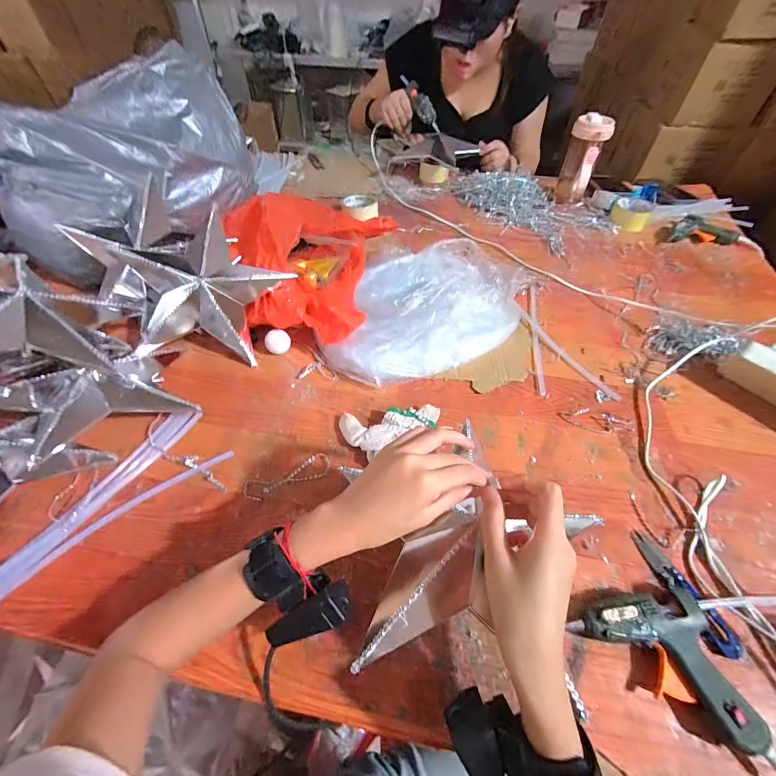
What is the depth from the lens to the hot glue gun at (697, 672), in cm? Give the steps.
Edge pixels: (577, 618), (775, 760)
Real size parallel to the image plane ≈ 23.0 cm
Apparent size = √((775 - 577)² + (760 - 618)²) = 244 px
Focal length ≈ 350 px
Distance from the camera = focal length × real size / apparent size = 350 × 23.0 / 244 = 33.0 cm
